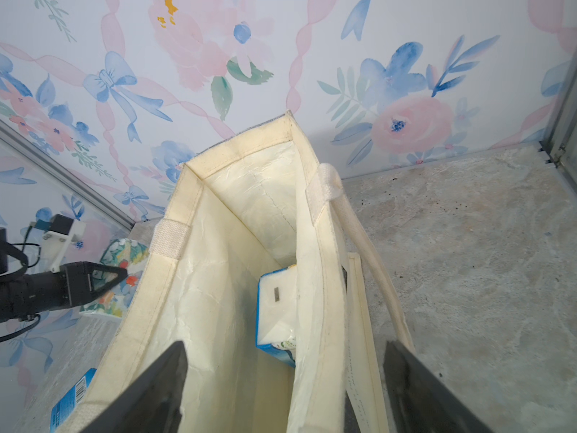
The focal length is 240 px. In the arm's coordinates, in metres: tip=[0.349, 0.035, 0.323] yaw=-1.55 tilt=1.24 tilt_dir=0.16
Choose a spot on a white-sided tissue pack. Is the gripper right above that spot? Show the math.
White-sided tissue pack: pixel (275, 323)
Going straight down, the gripper lands at: (328, 383)
Gap right in the image ≈ -0.098 m
Gap up in the image ≈ 0.090 m
Image right, in the arm's axes = (cos(yaw), sin(yaw)) = (cos(-1.55), sin(-1.55)) = (0.021, -1.000)
Image up, in the arm's axes = (-sin(yaw), cos(yaw)) = (1.000, 0.021)
Move = gap right × image right + gap up × image up = -0.098 × (0.021, -1.000) + 0.090 × (1.000, 0.021) = (0.088, 0.100) m
Goal = tip + move = (0.349, 0.035) + (0.088, 0.100) = (0.437, 0.135) m
Length of the move = √(0.088² + 0.100²) = 0.133 m
Lined up (within 0.02 m)? 0.133 ≥ 0.02, so no
